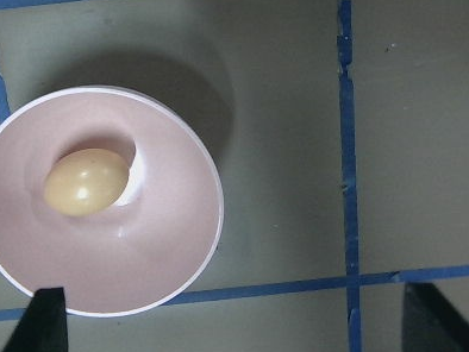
* **true width of the egg:** 5 centimeters.
* **the egg z-depth:** 36 centimeters.
